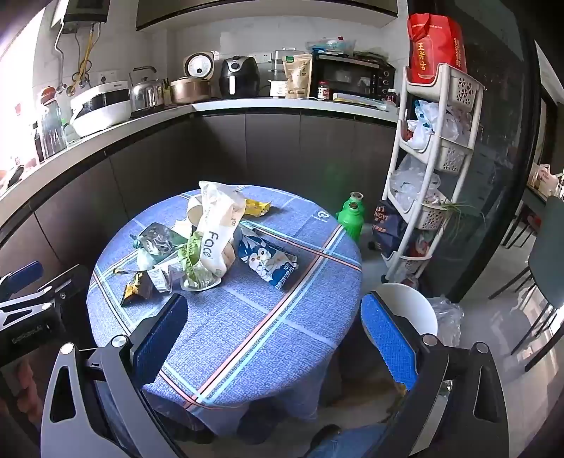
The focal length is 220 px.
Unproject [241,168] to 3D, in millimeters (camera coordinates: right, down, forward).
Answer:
(-204, -405, 1236)

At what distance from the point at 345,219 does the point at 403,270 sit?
15.67 inches

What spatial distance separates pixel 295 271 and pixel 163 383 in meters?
0.273

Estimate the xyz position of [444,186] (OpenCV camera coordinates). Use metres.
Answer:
(0.784, -0.236, 0.762)

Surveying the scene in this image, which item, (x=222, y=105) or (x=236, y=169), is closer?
(x=222, y=105)

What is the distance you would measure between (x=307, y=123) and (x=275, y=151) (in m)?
0.245

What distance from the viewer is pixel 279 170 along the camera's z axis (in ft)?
4.028

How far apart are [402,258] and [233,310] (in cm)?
88.8

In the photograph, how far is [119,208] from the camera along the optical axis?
62.2 cm

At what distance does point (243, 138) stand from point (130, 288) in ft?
3.467

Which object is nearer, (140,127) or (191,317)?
(191,317)

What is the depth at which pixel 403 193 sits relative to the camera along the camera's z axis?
34.68 inches

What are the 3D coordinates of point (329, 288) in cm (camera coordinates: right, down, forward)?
(8.6, 8.3, 33.3)

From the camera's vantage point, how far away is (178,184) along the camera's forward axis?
1.035m

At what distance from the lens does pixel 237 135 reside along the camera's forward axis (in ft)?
3.670

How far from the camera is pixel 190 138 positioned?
108.9 centimetres

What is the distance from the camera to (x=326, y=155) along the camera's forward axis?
3.760ft

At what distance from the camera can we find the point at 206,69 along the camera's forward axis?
1.117 m

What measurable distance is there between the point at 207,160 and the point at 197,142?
0.135m

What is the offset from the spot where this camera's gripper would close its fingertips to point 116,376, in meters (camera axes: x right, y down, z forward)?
(-0.054, 0.009, -0.084)

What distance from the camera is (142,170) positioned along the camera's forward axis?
728mm

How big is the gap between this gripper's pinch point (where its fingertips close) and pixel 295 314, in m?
0.186

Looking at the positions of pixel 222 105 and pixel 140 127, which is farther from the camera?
pixel 222 105

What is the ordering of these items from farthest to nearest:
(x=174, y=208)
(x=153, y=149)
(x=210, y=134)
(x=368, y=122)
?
(x=210, y=134) > (x=368, y=122) > (x=153, y=149) > (x=174, y=208)

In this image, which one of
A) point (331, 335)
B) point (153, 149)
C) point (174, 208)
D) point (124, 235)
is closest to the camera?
point (331, 335)

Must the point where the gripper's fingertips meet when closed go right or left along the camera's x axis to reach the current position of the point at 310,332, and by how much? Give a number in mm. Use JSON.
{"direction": "right", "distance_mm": 45}

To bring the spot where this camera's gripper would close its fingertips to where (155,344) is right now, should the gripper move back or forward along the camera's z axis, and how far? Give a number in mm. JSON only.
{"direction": "back", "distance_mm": 57}
